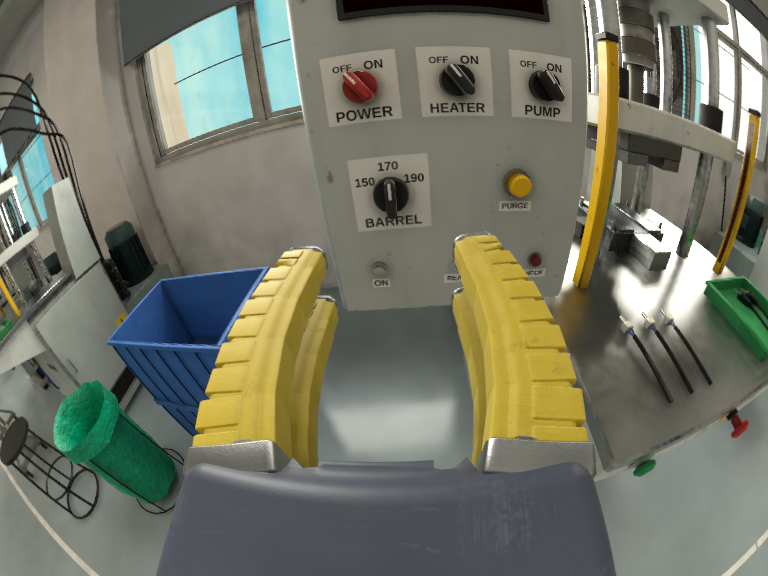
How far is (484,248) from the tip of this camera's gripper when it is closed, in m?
0.049

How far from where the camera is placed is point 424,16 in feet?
0.553

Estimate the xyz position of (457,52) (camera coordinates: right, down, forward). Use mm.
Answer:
(60, -193, 186)

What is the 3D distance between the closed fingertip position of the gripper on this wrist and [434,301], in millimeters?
196

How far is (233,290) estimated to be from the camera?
1.091m

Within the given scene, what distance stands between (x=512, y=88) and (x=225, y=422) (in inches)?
11.36

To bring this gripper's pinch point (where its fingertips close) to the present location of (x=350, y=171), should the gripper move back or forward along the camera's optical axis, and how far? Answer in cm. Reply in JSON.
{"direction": "forward", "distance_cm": 10.6}

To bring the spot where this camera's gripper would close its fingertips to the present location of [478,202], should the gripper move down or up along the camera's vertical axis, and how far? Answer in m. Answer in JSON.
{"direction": "up", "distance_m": 0.079}

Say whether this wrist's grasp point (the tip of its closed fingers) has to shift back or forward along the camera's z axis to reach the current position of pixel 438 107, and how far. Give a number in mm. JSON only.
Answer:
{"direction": "forward", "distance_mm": 69}

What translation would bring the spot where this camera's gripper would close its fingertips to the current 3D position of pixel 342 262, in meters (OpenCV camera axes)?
(-0.047, -0.024, 0.162)

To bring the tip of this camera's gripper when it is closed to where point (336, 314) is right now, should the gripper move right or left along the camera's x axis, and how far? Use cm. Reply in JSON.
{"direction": "left", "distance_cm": 2.9}

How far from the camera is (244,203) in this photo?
1806 mm

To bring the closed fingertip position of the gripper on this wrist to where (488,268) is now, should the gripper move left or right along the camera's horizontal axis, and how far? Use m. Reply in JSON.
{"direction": "right", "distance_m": 0.036}

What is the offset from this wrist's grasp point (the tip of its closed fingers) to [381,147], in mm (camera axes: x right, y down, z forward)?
(-6, -120, 93)

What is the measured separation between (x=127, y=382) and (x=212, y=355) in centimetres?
137.4

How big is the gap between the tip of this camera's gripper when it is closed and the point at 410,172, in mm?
146

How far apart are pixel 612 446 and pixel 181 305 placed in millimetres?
1509

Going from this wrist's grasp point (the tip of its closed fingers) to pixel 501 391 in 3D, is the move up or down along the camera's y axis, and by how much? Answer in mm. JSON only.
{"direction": "down", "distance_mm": 28}

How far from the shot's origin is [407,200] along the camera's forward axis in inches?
10.17

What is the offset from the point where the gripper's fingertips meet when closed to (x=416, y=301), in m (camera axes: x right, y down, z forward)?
(0.033, 0.018, 0.188)
